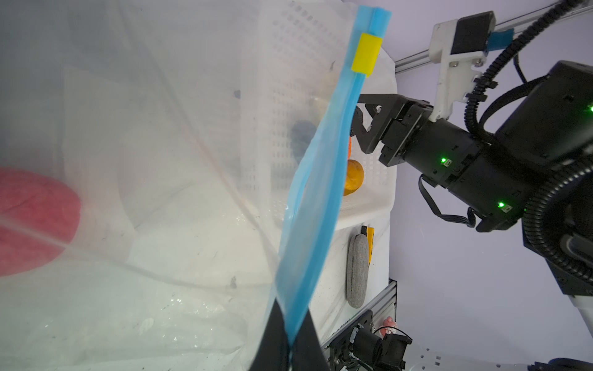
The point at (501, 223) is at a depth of 189 millimetres.
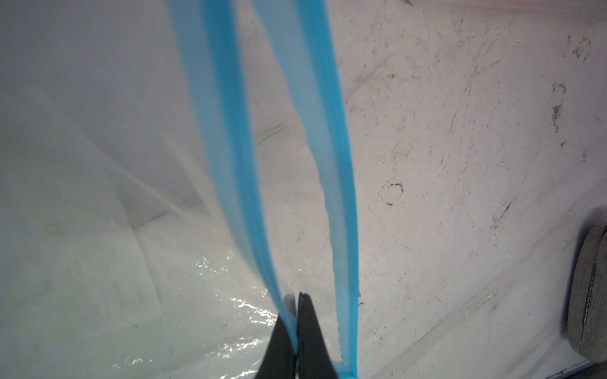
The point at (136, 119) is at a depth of 131 millimetres.
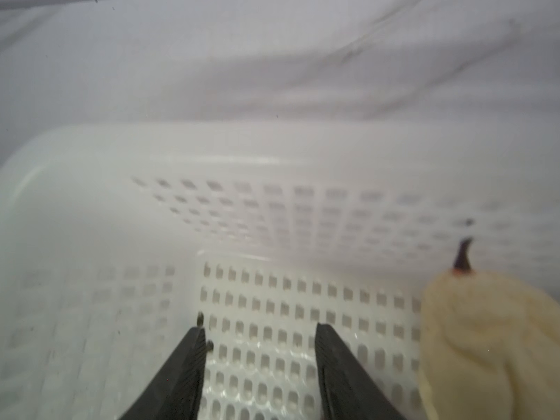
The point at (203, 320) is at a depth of 168 millimetres.
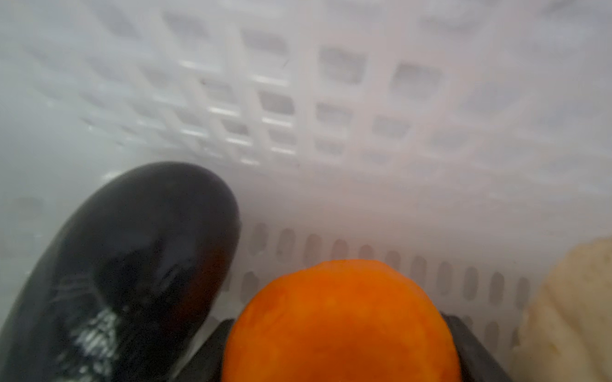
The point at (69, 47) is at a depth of 64 millimetres.
